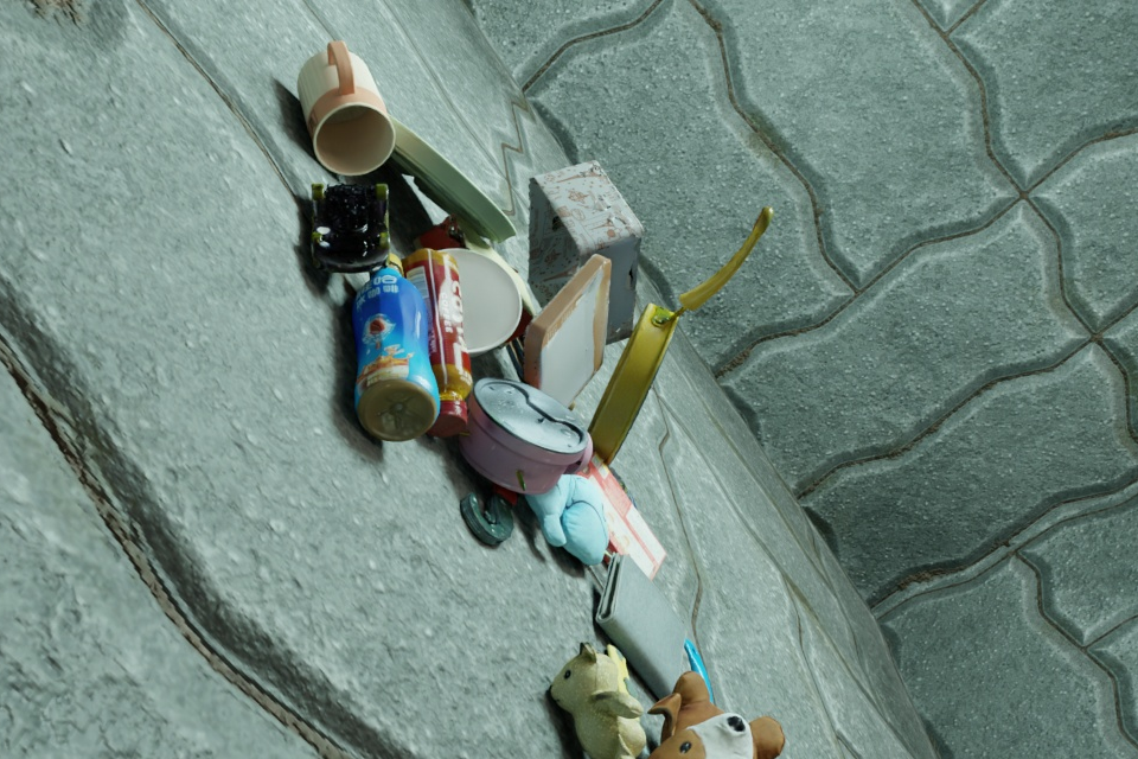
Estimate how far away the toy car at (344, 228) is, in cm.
95.9
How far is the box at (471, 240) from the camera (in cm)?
125.9
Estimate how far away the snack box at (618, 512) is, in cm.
122.5
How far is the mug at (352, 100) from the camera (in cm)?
109.6
